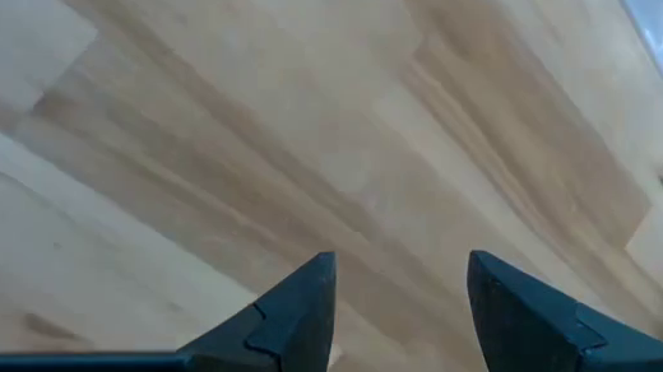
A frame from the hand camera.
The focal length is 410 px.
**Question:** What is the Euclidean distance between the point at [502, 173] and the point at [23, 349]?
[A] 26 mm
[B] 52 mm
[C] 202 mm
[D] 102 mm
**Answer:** C

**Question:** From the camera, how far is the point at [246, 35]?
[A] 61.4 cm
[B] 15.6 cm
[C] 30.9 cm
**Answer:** B

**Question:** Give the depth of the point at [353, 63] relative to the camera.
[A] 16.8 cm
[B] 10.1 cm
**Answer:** A

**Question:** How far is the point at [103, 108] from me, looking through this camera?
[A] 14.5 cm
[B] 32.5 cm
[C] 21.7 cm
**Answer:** A

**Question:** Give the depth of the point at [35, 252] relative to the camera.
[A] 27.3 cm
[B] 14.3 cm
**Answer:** B

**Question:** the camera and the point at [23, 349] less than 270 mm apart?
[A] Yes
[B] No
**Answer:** A

